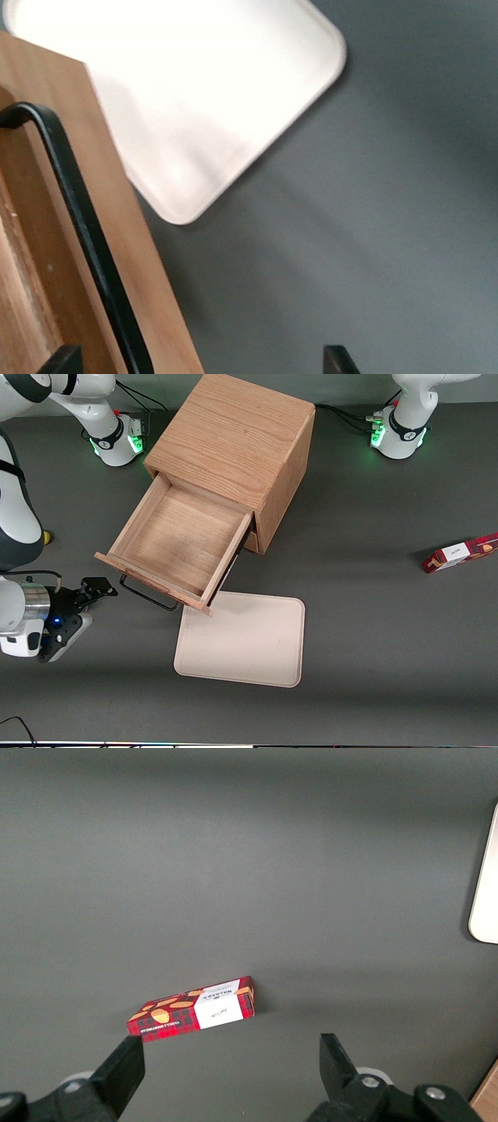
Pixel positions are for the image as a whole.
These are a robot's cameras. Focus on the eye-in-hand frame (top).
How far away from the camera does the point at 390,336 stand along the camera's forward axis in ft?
1.362

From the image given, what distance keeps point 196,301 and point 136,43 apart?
1.022 feet

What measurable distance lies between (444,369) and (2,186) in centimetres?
41.7

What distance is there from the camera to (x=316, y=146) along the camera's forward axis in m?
0.428

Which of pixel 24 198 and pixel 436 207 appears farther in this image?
pixel 436 207

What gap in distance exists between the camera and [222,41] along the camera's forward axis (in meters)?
0.451

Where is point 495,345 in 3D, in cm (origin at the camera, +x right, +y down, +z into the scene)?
(23.1, 14.9, 38.8)

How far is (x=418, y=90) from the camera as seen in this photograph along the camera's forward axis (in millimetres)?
399

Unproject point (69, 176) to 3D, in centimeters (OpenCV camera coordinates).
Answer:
(-8.4, -0.5, 18.7)

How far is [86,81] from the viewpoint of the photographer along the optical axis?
0.293m

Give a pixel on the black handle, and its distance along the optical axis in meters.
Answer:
(86, 245), 0.185 meters

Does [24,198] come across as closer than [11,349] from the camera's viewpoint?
No

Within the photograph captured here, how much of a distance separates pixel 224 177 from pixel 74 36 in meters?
0.261

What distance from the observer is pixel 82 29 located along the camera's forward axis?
50.1 cm

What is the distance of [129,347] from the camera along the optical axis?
7.12 inches

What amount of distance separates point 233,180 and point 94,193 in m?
0.218

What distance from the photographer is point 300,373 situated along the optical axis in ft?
1.457

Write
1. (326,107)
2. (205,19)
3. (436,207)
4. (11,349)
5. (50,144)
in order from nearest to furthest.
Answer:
(11,349) < (50,144) < (436,207) < (326,107) < (205,19)
